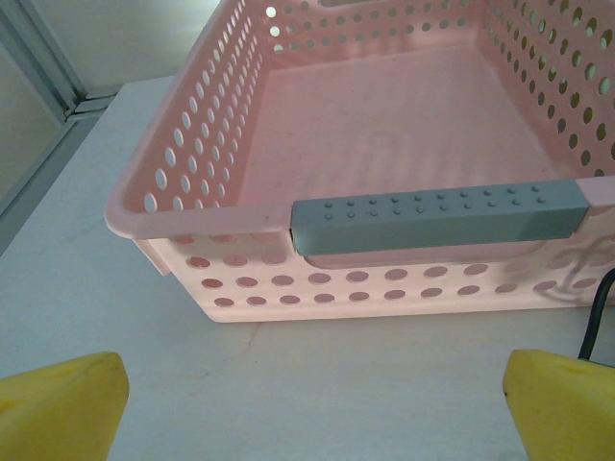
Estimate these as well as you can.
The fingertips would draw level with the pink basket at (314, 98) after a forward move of 0.257 m.
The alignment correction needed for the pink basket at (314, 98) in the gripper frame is 0.002 m to the right and 0.035 m up.
